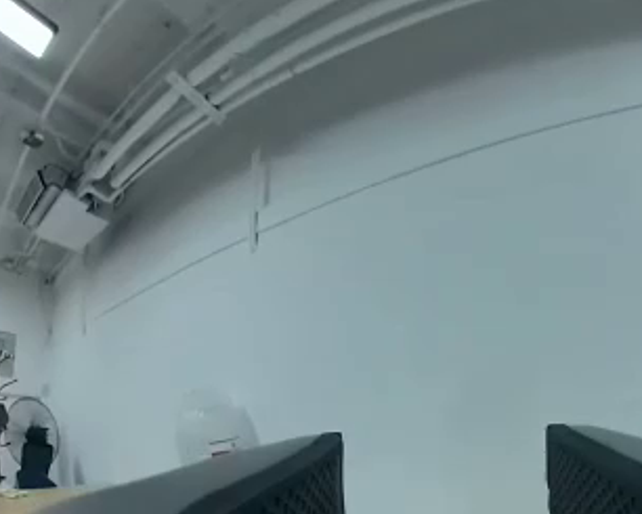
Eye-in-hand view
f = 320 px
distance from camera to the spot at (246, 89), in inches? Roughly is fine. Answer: The depth is 63 inches.
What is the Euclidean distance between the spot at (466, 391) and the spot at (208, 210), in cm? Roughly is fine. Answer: It comes to 185 centimetres.
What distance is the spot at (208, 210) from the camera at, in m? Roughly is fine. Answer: Maybe 2.13 metres.
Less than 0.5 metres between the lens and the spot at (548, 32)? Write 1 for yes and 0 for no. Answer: 0
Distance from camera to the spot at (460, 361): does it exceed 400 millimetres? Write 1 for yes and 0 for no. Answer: 1
